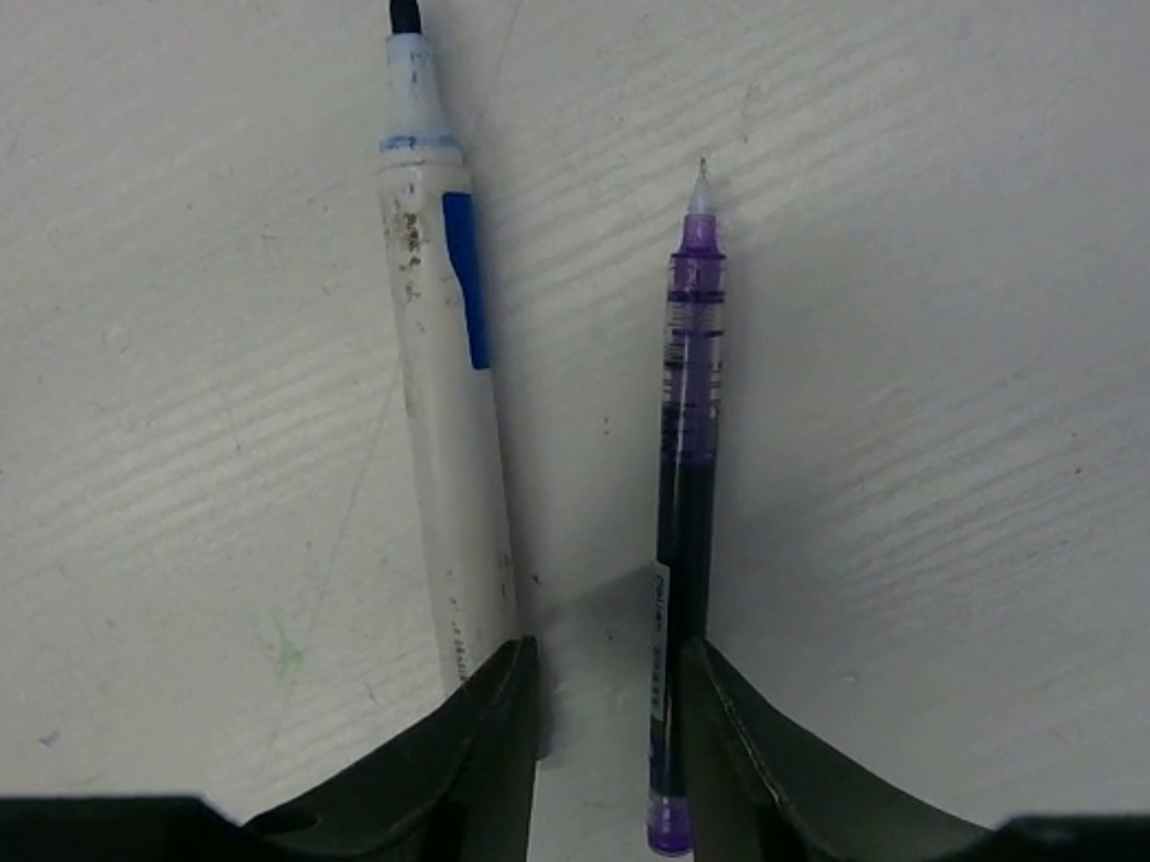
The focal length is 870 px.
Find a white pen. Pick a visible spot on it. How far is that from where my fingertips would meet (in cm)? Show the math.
Where the fingertips would meet: pixel (606, 623), depth ~ 14.9 cm
White pen: pixel (424, 179), depth ~ 13.7 cm
Ahead = object depth - fingertip depth = 13.7 - 14.9 = -1.2 cm
Right of the fingertips ~ -2.9 cm
Down from the fingertips ~ -7.2 cm
Straight-line distance = sqrt(ahead**2 + right**2 + down**2) = sqrt((-1.2)**2 + (-2.9)**2 + (-7.2)**2) = 7.9 cm
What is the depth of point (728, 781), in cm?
8.9
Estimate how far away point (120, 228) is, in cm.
15.5
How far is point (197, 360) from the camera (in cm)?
15.9
